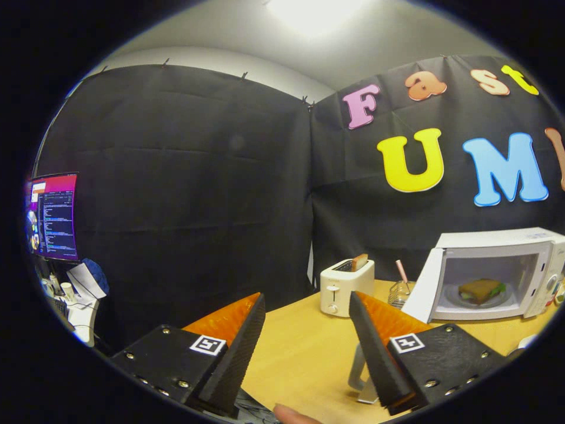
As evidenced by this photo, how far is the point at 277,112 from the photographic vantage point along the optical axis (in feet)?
3.423

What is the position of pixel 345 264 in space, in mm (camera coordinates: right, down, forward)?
(197, 193, 571)

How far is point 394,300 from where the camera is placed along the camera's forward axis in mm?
433

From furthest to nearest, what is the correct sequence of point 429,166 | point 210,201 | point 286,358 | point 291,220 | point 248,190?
point 291,220
point 248,190
point 210,201
point 429,166
point 286,358

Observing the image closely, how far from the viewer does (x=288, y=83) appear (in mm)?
1815

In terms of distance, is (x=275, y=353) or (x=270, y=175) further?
(x=270, y=175)

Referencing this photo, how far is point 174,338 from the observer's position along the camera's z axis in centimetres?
6.3

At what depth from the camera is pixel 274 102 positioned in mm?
1044

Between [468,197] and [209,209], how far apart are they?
40.69 inches

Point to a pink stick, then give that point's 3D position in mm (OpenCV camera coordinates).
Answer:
(401, 270), at (361, 205, 488)

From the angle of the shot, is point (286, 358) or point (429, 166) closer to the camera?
point (286, 358)

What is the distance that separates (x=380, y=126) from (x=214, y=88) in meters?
0.937

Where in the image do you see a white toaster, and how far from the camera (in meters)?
[345, 285], 0.463 meters

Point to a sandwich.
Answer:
[481, 290]

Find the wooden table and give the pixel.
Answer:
(303, 353)

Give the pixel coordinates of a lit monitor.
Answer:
(53,216)

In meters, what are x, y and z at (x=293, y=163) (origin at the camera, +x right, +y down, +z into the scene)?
(0.059, -0.313, 1.050)

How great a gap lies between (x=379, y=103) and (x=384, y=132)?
0.756 feet

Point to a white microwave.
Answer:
[506, 271]

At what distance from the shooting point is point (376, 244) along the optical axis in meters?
0.785

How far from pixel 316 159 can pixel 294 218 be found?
428 mm

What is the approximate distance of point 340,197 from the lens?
3.119ft

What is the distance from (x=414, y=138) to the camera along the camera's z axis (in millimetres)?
628
